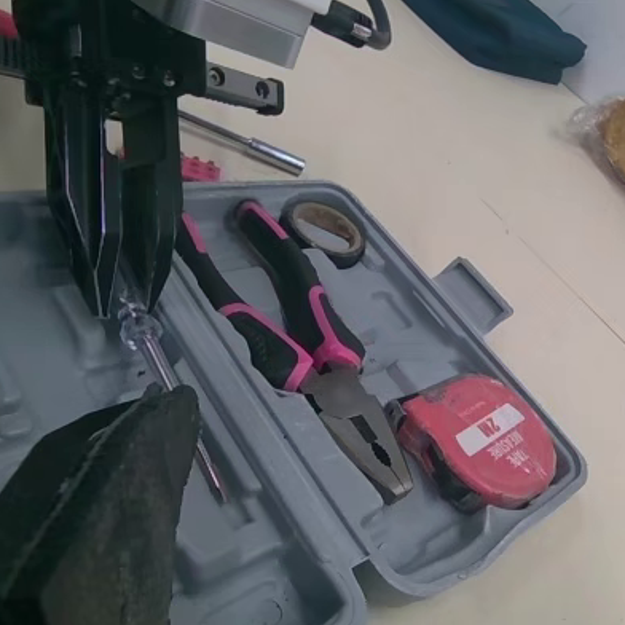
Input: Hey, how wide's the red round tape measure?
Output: Approximately 57mm
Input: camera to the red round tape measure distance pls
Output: Approximately 244mm
